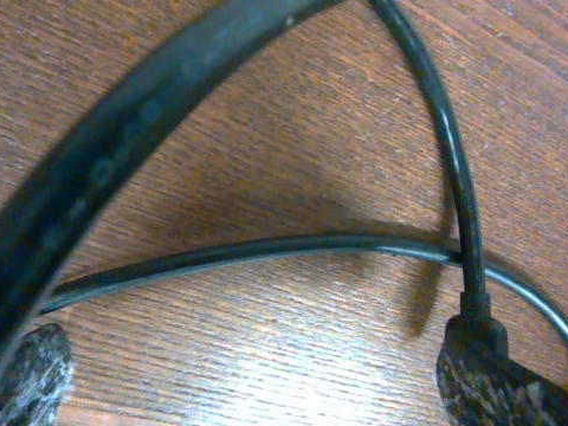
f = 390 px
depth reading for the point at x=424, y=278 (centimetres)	12.6
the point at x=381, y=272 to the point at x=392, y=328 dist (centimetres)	1.9
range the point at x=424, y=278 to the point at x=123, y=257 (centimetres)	9.2
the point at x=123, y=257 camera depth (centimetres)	10.0
